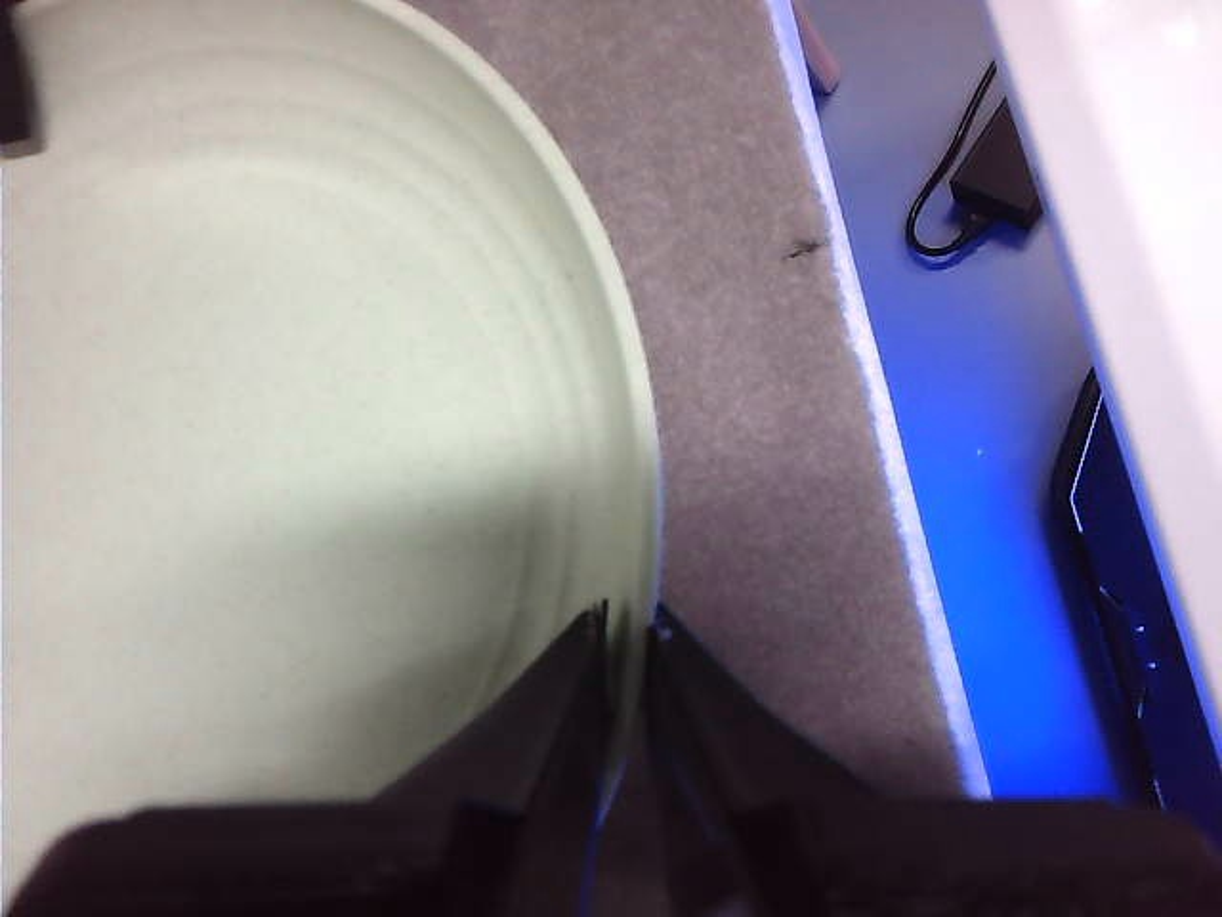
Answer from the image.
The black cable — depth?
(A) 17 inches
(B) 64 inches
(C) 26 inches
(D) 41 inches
D
